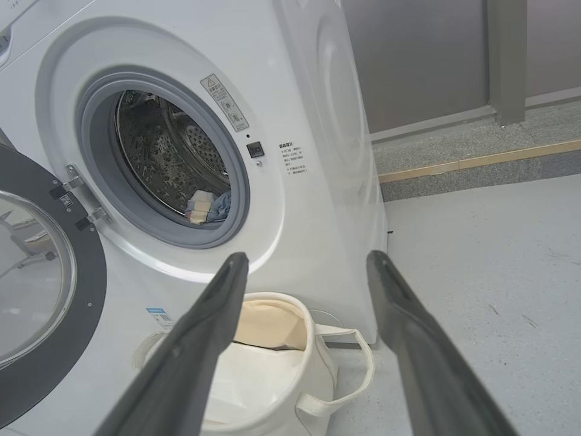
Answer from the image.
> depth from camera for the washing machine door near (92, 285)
Around 601 millimeters.
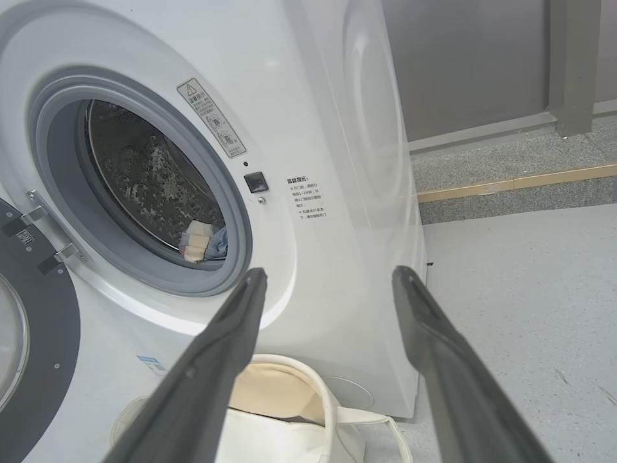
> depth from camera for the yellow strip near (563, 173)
Around 784 millimeters.
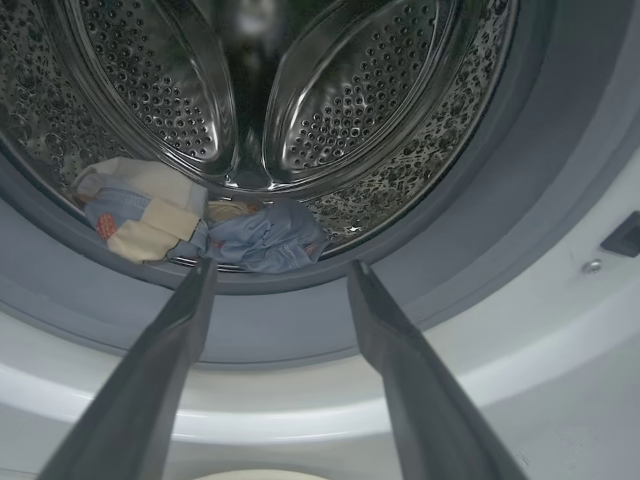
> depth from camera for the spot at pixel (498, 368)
Around 193 millimeters.
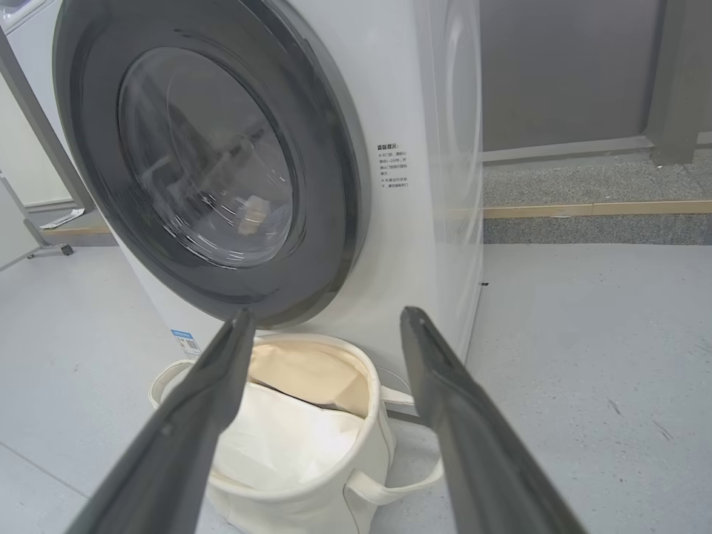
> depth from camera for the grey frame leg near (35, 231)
Around 1854 millimeters.
